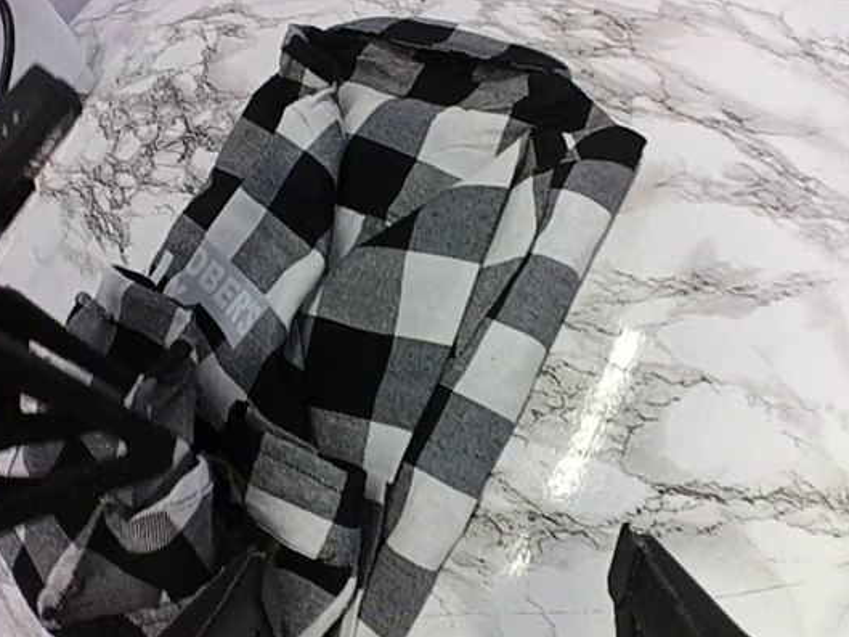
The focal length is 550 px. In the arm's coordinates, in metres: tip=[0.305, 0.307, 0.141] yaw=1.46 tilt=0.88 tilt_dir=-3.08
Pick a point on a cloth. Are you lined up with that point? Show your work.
Cloth: at (366, 281)
Spot straight below the gripper: (495, 553)
Gap right in the picture ≈ -0.052 m
Gap up in the picture ≈ 0.120 m
Picture right, in the arm's axes = (cos(yaw), sin(yaw)) = (cos(1.46), sin(1.46)) = (0.111, 0.994)
Picture up, in the arm's axes = (-sin(yaw), cos(yaw)) = (-0.994, 0.111)
Move = gap right × picture right + gap up × picture up = -0.052 × (0.111, 0.994) + 0.120 × (-0.994, 0.111) = (-0.125, -0.038) m
Goal = tip + move = (0.305, 0.307) + (-0.125, -0.038) = (0.180, 0.269) m
Distance to move = √((-0.125)² + (-0.038)²) = 0.131 m
Lined up (within 0.02 m)? 0.131 ≥ 0.02, so no
